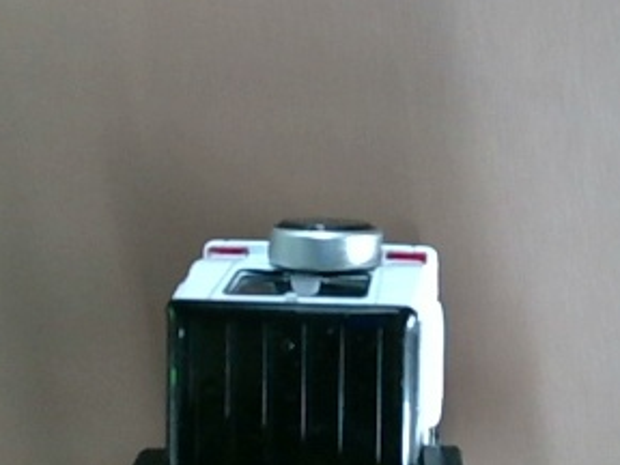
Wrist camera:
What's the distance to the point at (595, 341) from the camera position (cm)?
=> around 17.8cm
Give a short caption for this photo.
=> Toy vehicle on a brownish surface
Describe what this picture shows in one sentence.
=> A white and black toy vehicle with a round silver piece on it sits against a plain brownish surface.
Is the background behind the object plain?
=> Yes, the background is a plain, uncluttered surface.
